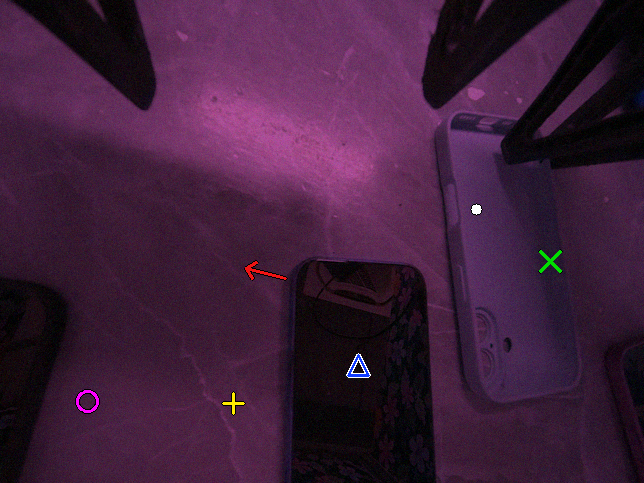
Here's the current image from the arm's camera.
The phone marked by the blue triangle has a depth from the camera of 132 millimeters.
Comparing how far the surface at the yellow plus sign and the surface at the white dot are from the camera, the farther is the surface at the white dot.
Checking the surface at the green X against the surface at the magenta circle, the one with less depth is the surface at the magenta circle.
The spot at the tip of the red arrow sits 121 millimeters from the camera.
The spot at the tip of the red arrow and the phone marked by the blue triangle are 70 millimeters apart.
